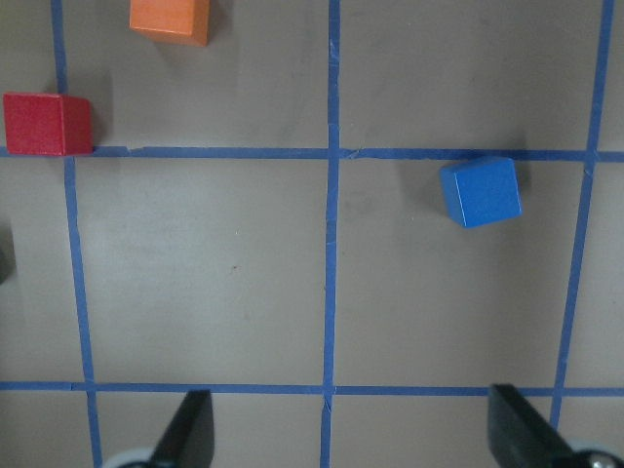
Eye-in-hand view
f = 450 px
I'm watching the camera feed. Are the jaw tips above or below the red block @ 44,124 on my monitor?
below
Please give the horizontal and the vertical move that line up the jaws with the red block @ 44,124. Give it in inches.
left by 9.1 and up by 4.9
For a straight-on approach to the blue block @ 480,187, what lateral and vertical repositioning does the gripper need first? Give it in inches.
right by 4.9 and up by 2.8
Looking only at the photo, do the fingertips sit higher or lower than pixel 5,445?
higher
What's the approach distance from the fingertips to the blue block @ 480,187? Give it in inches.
8.8
